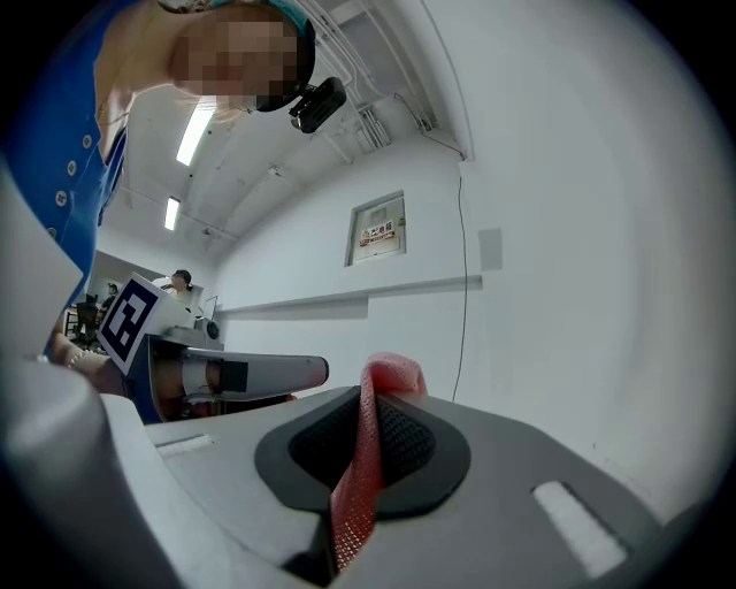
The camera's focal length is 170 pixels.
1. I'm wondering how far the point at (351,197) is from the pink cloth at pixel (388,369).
Around 161.0 centimetres, point to point.
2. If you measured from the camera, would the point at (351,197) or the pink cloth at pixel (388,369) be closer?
Should be the pink cloth at pixel (388,369).
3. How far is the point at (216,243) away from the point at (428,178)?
Close to 455.1 centimetres.
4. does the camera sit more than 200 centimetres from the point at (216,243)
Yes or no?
Yes.
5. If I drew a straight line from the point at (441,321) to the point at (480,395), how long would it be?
Around 39.4 centimetres, point to point.
